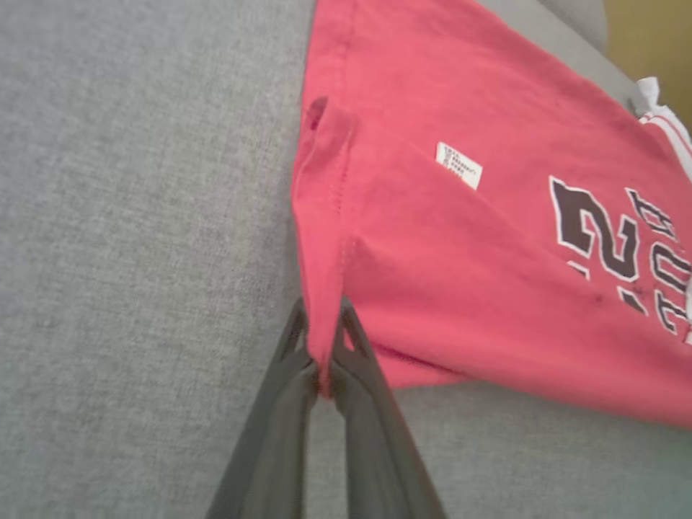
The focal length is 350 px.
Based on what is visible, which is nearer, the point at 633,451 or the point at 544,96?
the point at 633,451

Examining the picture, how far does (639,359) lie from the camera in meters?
0.184

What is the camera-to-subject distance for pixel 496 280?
0.494ft

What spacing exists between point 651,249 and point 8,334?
0.322 meters

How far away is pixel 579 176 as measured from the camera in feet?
0.710

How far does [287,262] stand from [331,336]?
1.65 inches

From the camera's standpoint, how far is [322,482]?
0.111 metres

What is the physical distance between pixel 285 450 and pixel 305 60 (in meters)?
0.145

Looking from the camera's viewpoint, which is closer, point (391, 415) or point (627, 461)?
point (391, 415)

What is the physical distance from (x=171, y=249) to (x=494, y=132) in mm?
166

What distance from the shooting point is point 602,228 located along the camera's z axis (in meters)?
0.211

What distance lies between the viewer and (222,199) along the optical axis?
4.50 inches

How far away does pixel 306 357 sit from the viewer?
0.078 m

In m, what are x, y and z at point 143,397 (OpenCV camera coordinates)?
(-0.056, 0.038, 0.092)

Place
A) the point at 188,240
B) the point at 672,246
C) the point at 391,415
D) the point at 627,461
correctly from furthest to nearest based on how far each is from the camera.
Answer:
the point at 672,246 → the point at 627,461 → the point at 188,240 → the point at 391,415

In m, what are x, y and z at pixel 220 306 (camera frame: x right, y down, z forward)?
(-0.039, 0.015, 0.106)

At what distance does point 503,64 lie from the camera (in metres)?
0.214

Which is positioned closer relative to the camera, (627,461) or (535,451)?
(535,451)

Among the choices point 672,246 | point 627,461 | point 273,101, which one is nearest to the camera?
point 273,101

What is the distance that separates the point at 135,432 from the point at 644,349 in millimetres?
232

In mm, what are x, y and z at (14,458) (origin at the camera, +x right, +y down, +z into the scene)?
(-82, 49, 76)

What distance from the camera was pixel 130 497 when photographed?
0.283ft
